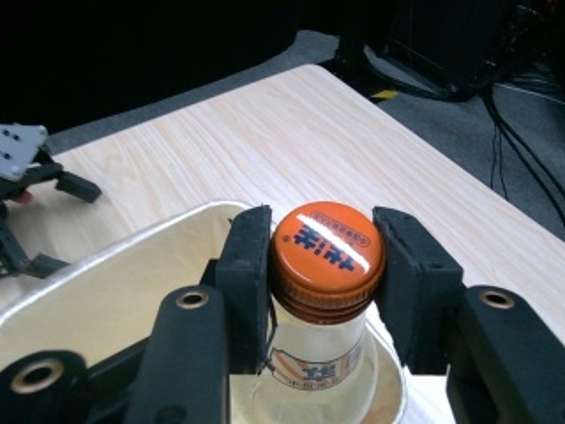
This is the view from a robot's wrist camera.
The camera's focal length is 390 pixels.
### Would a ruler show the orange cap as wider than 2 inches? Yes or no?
No

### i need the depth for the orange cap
3.5 inches

